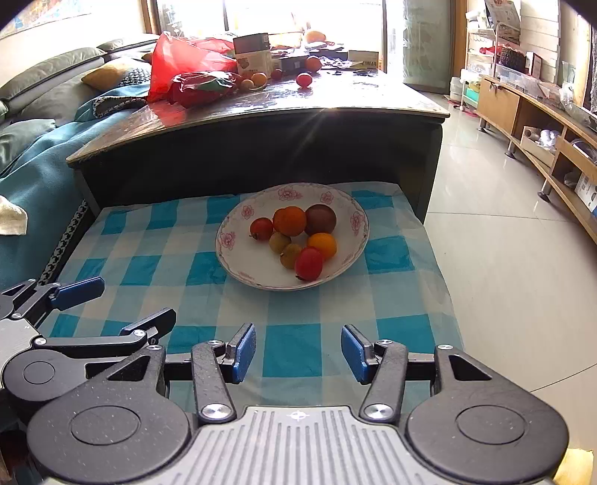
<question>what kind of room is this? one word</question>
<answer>living room</answer>
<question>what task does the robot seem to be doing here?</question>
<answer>picking or sorting fruit</answer>
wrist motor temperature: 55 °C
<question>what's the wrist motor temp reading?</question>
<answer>The wrist motor is at 55 °C.</answer>
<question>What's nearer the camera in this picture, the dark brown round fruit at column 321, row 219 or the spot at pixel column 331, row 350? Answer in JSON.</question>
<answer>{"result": "spot at pixel column 331, row 350"}</answer>
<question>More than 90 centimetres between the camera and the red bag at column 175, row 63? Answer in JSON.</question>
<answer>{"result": false}</answer>
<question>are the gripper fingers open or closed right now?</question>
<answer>open</answer>
